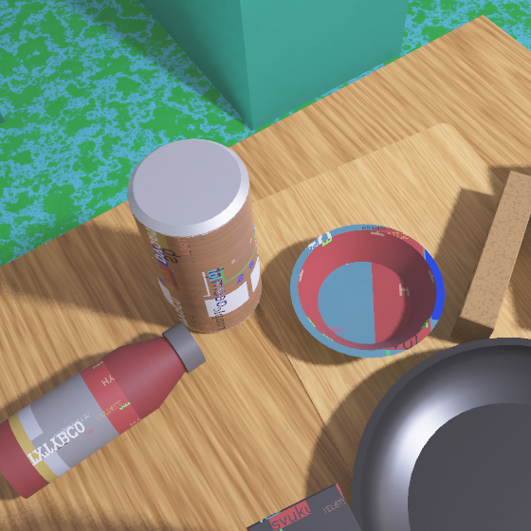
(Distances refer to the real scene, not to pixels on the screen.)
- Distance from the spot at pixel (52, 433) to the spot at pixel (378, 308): 215 mm
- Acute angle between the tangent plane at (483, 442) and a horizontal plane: 0 deg
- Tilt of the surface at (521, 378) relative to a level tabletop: 26 deg
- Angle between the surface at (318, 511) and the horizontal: 0 deg
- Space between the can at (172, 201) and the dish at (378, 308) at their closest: 20 mm
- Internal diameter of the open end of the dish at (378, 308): 88 mm
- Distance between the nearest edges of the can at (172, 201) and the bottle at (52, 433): 7 mm
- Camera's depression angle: 59 deg
